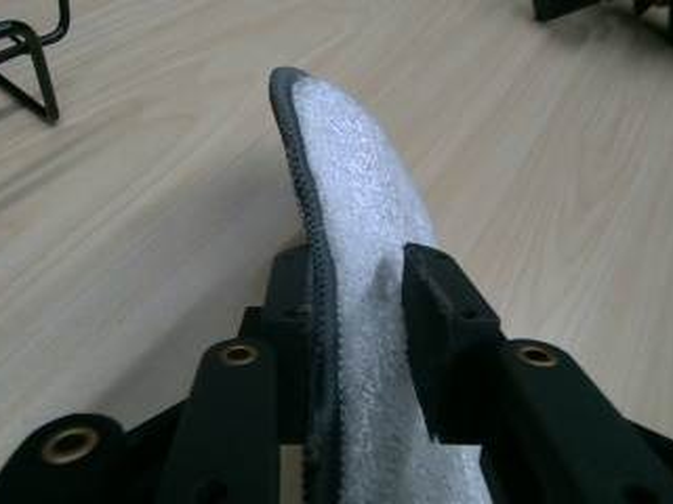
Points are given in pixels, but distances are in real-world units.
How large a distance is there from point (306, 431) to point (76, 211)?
0.126 m

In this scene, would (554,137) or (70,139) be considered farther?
(554,137)

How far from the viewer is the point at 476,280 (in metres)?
0.193

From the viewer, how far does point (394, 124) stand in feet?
0.755

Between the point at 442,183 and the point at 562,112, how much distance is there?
11.7 centimetres

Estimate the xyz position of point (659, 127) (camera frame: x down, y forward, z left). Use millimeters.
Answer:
(-81, 300, -208)

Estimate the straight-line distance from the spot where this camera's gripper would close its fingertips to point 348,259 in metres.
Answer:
0.006

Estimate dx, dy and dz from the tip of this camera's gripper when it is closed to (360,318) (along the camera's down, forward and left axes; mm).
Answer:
(7, -10, 0)

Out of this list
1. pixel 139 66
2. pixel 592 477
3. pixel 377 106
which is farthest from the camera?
pixel 377 106

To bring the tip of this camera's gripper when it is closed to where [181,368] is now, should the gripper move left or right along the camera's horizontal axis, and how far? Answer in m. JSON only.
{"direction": "left", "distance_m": 0.054}

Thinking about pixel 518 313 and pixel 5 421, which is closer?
pixel 5 421

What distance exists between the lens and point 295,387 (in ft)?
0.256

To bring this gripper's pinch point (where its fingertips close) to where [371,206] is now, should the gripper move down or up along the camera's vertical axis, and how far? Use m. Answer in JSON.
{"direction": "up", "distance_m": 0.021}

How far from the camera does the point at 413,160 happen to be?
0.723 feet

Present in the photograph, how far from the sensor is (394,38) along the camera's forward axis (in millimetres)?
272

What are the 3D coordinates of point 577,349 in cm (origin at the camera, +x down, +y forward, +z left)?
(4.0, 18.8, -9.8)

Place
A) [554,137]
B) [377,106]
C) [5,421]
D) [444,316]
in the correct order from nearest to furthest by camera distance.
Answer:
[444,316] < [5,421] < [377,106] < [554,137]

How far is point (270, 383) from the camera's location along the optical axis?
63mm

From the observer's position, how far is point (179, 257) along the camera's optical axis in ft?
0.529

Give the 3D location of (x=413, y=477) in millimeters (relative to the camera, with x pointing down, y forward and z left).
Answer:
(46, 92, -15)

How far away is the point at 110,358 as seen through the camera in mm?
138

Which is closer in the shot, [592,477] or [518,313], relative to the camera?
[592,477]

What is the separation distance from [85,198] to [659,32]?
44.6 centimetres

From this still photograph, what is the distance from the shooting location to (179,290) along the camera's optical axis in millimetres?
155

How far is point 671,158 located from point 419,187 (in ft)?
0.600

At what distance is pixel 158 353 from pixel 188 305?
0.019 m
